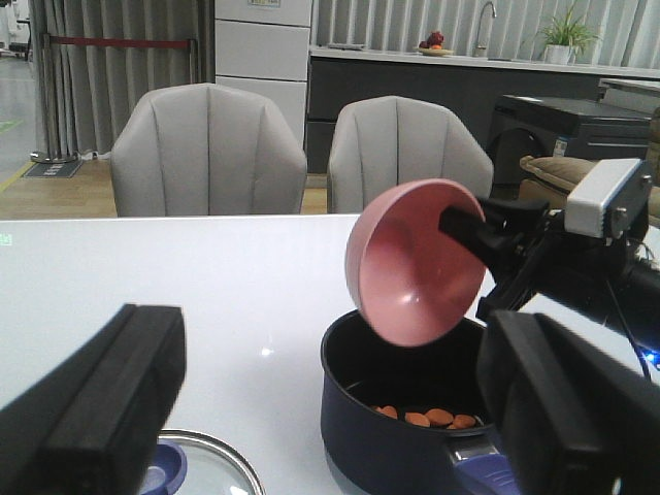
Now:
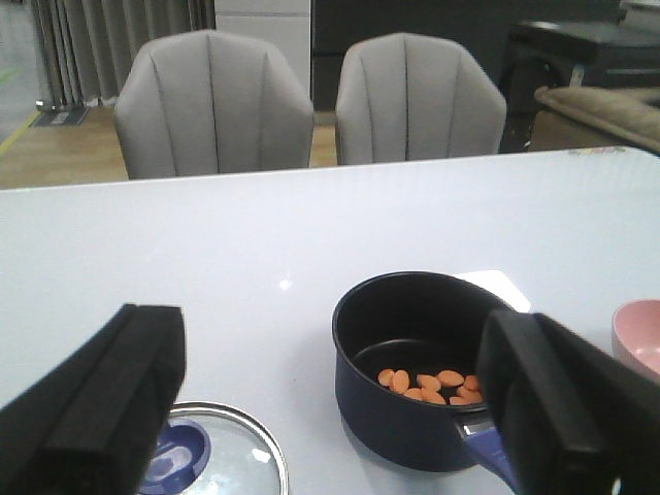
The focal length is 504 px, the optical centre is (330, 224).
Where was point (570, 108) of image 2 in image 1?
[554, 176]
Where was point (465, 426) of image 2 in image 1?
[456, 452]
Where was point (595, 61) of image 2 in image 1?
[577, 134]
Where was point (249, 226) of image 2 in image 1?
[237, 263]
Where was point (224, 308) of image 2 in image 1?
[208, 340]
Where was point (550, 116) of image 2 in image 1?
[534, 184]
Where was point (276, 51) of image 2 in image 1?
[273, 106]
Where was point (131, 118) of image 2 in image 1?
[127, 162]
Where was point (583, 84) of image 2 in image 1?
[566, 155]
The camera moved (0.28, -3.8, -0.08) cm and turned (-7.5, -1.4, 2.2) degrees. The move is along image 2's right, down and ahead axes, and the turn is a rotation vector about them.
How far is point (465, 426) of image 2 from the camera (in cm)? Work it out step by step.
Same point in image 1: (456, 452)
Lens distortion: small
With the camera's turn undone = (456, 452) rotated by (7.5, 1.4, -2.2) degrees = (470, 373)
Parallax in y = 373 - 426 = -53 px
Pixels from centre = 373 - 224 = 149 px
Depth = (focal length × move down - pixels from centre × move ahead) / parallax = (504 × (-3.8) - 149 × (-0.08)) / (-53) = (-1915.2 - (-11.92)) / (-53) = -1903.28 / (-53) = 35.9 cm
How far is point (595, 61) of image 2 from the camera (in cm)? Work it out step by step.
Same point in image 1: (577, 134)
Lens distortion: small
With the camera's turn undone = (577, 134) rotated by (7.5, 1.4, -2.2) degrees = (596, 52)
Parallax in y = 52 - 61 = -9 px, too small to triangulate
Estimated depth ≈ 191.3 cm
